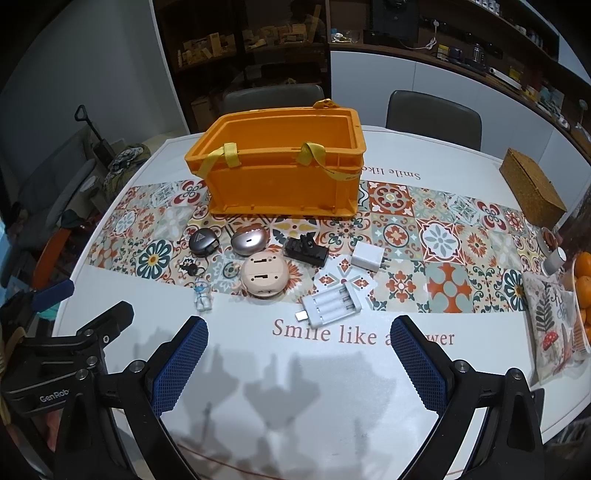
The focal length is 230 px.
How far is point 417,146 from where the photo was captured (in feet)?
1.833

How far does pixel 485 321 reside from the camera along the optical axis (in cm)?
27.4

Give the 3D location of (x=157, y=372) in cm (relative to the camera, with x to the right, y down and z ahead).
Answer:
(-5.3, 4.4, 6.5)

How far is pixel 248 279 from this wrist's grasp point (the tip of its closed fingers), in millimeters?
199

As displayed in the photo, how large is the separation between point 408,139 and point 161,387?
765 mm

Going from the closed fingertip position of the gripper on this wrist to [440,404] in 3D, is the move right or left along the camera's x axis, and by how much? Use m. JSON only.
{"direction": "right", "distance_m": 0.051}

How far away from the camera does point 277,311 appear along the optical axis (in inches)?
12.75

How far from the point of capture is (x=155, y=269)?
1.249 feet

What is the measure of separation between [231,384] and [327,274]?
0.719 feet

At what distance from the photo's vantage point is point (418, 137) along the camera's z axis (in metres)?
0.593

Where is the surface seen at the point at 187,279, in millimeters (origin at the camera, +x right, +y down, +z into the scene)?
(-196, 44, 364)

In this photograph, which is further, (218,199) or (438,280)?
(218,199)

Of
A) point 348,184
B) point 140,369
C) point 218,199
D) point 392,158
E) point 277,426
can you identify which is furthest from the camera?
point 392,158

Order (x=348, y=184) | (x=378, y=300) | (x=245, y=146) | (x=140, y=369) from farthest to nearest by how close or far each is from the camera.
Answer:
(x=245, y=146) > (x=348, y=184) > (x=378, y=300) > (x=140, y=369)

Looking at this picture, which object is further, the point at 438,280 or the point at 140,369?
the point at 438,280

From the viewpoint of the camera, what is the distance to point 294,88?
0.629 meters

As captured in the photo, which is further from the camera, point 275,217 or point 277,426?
point 275,217

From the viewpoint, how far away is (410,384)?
247 millimetres

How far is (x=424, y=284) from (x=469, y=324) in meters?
0.107

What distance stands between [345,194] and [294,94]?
530mm

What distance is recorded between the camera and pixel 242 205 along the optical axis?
0.425m

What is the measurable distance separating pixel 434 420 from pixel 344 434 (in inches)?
5.11

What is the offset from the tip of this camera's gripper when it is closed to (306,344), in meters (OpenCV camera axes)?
(0.009, 0.086, 0.165)

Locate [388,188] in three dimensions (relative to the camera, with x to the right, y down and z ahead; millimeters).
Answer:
(193, -142, 454)

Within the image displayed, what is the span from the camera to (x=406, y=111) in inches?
22.43

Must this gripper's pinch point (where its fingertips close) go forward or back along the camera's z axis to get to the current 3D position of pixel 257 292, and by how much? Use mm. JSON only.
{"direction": "forward", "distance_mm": 184}

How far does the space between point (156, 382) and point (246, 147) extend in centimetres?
51.5
